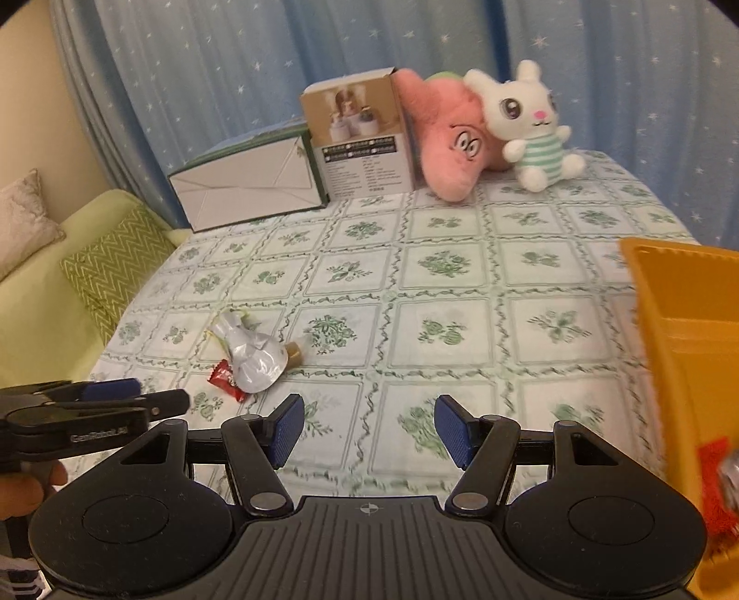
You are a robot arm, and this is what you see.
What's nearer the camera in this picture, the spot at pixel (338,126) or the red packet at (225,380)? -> Pretty sure it's the red packet at (225,380).
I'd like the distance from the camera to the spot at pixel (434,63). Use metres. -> About 0.541 metres from the camera.
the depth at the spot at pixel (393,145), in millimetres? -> 456 millimetres or so.
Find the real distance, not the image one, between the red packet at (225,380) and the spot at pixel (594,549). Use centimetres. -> Just about 29.5 centimetres.
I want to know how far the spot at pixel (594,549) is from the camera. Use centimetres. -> The spot at pixel (594,549) sits about 3.8 centimetres away.
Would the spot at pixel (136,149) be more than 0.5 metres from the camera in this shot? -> yes
